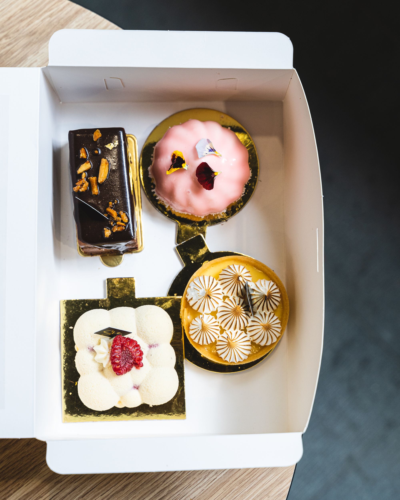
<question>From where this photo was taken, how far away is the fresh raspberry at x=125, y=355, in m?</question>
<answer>It's roughly 0.483 m from the lens.</answer>
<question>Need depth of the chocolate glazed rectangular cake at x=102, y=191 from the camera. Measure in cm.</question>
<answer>I'd say 48.6 cm.</answer>
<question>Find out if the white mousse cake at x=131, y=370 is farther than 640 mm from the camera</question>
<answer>No</answer>
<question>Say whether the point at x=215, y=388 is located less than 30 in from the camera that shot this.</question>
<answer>Yes</answer>
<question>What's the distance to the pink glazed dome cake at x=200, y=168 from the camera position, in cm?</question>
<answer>Close to 48.7 cm.</answer>
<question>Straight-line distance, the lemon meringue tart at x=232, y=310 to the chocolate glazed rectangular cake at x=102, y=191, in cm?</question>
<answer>Best guess: 13.3 cm.</answer>
